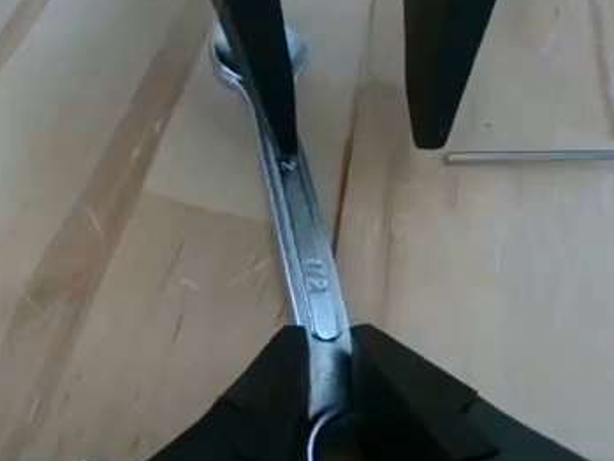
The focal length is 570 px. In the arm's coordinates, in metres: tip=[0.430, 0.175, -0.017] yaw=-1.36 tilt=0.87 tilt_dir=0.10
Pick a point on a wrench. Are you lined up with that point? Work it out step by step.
Wrench: pixel (303, 252)
Where the gripper would land, going straight down: (332, 351)
Offset right in the image ≈ -0.008 m
Offset up in the image ≈ 0.013 m
Image right, in the arm's axes = (cos(yaw), sin(yaw)) = (cos(-1.36), sin(-1.36)) = (0.209, -0.978)
Image up, in the arm's axes = (-sin(yaw), cos(yaw)) = (0.978, 0.209)
Move = offset right × image right + offset up × image up = -0.008 × (0.209, -0.978) + 0.013 × (0.978, 0.209) = (0.011, 0.011) m
New position = tip + move = (0.430, 0.175) + (0.011, 0.011) = (0.441, 0.186) m
Distance to move = √(0.011² + 0.011²) = 0.016 m
Lined up (within 0.02 m)? 0.016 < 0.02, so yes
